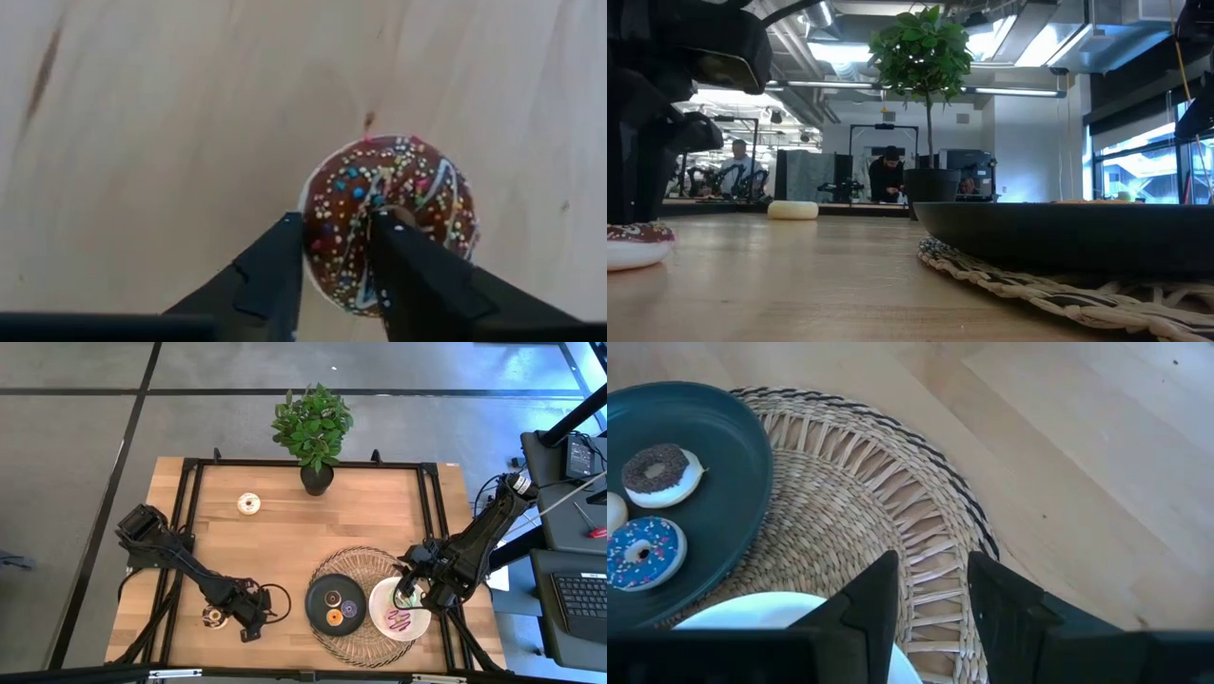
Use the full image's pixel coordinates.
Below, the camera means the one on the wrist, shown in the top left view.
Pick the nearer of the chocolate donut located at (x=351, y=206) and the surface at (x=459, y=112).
Comparing how far the chocolate donut located at (x=351, y=206) and the surface at (x=459, y=112) are from the camera, the nearer is the chocolate donut located at (x=351, y=206).
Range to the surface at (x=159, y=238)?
The depth of the surface at (x=159, y=238) is 12.0cm.
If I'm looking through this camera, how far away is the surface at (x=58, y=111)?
The surface at (x=58, y=111) lies at roughly 11.0cm from the camera.
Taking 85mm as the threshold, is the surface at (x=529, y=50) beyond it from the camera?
Yes
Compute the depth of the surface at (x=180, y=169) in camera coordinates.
The camera sees the surface at (x=180, y=169) at a depth of 11.9cm.
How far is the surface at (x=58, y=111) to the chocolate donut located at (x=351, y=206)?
The estimated distance from the chocolate donut located at (x=351, y=206) to the surface at (x=58, y=111) is 8.3cm.
